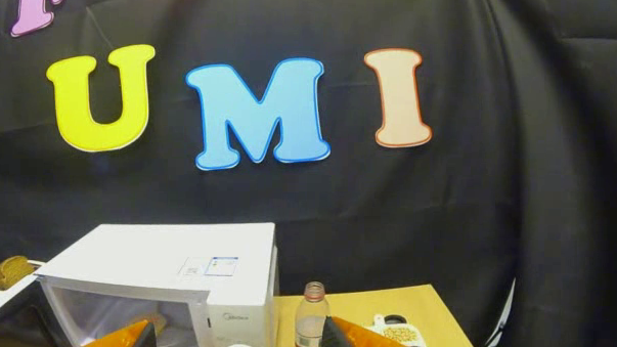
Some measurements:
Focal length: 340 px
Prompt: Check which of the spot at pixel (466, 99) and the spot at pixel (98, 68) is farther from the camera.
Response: the spot at pixel (466, 99)

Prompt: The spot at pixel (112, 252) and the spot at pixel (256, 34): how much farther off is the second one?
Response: 288 mm

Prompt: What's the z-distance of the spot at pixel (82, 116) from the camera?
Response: 733 mm

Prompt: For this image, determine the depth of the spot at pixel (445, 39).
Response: 845 mm

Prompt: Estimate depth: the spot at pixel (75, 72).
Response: 709 mm

